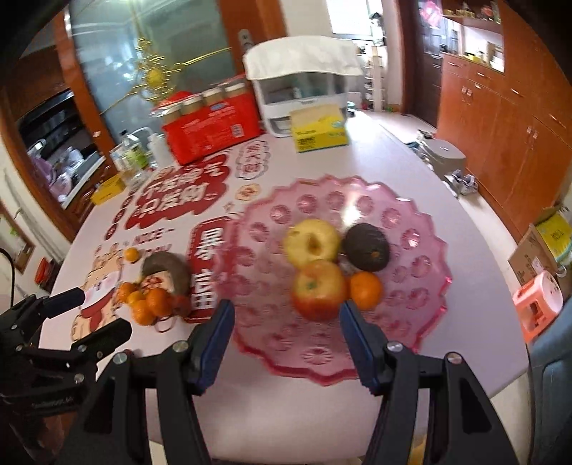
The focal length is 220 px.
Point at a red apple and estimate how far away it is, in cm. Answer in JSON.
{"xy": [317, 290], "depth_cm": 21.4}
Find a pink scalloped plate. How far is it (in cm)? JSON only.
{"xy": [425, 229], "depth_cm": 23.0}
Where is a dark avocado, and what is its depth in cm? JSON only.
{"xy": [364, 246], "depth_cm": 23.0}
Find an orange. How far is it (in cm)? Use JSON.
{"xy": [364, 290], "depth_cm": 22.4}
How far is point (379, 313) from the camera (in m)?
0.222
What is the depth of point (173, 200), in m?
0.488
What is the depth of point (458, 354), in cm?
6.1
